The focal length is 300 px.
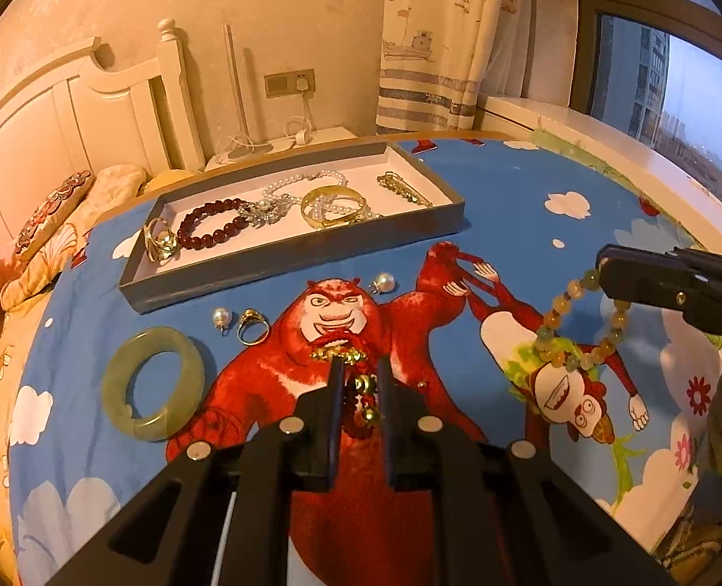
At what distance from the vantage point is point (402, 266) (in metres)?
0.229

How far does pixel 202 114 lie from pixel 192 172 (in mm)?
215

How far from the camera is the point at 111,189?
0.653 meters

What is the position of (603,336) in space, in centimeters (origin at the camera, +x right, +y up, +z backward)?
(18.1, -3.2, -17.1)

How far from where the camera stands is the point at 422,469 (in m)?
0.067

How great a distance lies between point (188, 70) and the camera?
2.261 ft

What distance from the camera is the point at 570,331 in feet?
0.582

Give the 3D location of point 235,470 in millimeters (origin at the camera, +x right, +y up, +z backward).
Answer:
(-34, -47, -66)

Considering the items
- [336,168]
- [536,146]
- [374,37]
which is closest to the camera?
[336,168]

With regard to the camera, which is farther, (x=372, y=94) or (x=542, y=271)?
(x=372, y=94)

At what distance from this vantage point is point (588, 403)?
13.9cm

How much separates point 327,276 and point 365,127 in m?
1.054

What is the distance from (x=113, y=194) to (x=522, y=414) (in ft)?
3.388

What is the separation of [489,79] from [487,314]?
26.57 inches

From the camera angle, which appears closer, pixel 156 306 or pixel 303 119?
pixel 156 306

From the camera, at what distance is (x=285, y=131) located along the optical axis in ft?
3.213

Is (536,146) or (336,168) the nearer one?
(336,168)

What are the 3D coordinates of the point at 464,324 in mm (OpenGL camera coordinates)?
(67, -20, -189)

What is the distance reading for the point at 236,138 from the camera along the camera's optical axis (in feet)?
3.017

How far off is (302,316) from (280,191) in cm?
19.0

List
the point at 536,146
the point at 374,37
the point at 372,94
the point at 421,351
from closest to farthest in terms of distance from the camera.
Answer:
the point at 421,351 < the point at 536,146 < the point at 374,37 < the point at 372,94

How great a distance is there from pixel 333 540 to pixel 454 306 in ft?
0.524

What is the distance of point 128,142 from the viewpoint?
73.0cm
